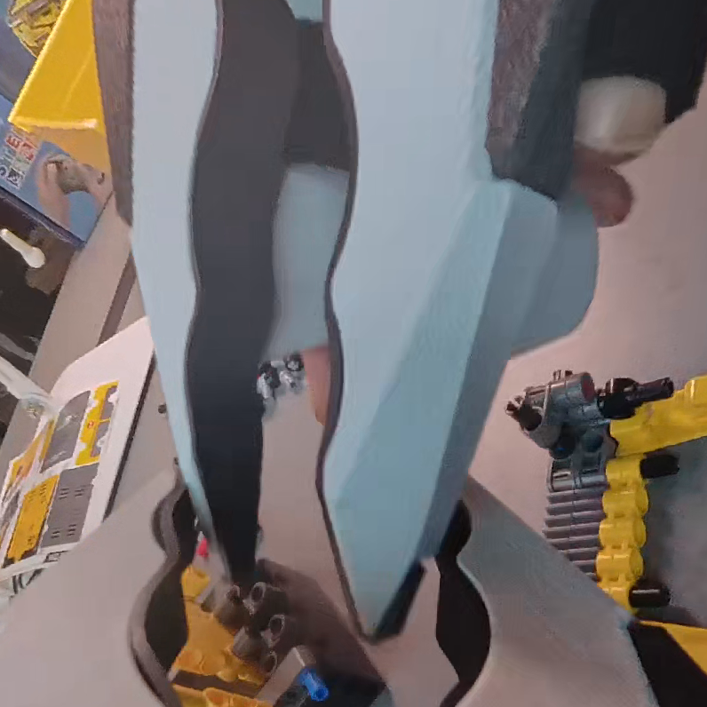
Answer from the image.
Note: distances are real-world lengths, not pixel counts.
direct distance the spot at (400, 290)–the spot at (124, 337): 16.7 inches.
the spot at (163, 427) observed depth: 15.4 inches.
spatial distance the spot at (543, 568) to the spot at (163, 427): 12.5 inches.
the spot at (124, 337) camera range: 19.2 inches.
